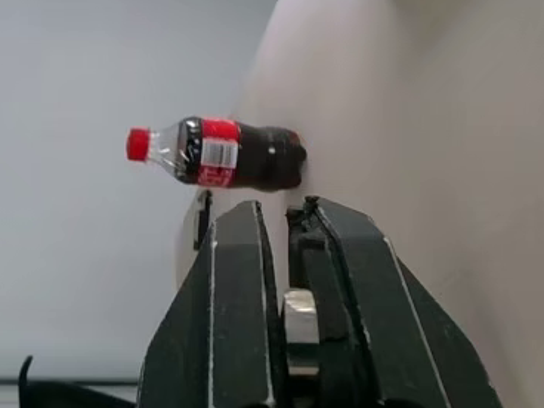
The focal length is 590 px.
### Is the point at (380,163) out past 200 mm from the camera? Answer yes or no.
yes

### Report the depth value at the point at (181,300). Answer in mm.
70 mm

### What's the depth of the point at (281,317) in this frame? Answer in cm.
7.0 cm

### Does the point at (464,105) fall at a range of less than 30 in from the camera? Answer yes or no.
yes

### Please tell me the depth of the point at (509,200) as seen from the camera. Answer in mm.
288 mm

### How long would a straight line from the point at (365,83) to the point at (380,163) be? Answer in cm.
6.6 cm

